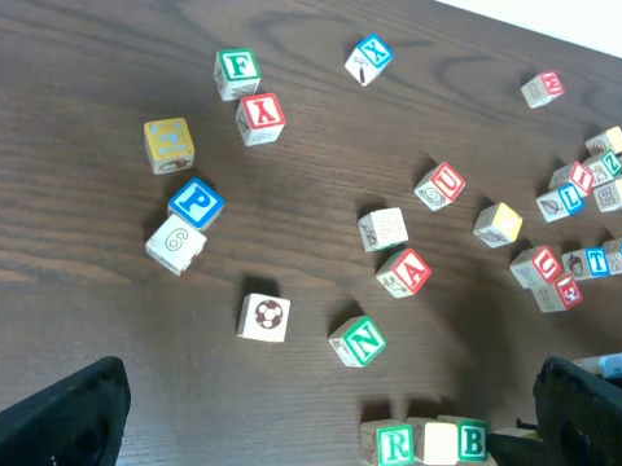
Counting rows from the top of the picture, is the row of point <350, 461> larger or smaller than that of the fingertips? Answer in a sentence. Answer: The row number is larger for point <350, 461>.
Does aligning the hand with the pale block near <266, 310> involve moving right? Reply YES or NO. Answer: NO
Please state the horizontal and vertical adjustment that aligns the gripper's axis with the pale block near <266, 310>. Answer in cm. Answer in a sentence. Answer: The in-plane displacement from the gripper axis to the pale block near <266, 310> amounts to 4.5 centimeters left and 11.1 centimeters down.
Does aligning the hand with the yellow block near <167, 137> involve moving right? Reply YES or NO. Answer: NO
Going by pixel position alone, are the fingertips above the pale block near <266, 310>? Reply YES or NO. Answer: NO.
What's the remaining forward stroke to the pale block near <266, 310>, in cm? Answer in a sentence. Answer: Depth-wise, along the approach, the pale block near <266, 310> lies in front of the fingers by 17.8 centimeters.
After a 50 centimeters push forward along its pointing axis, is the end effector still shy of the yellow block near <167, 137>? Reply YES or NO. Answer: NO
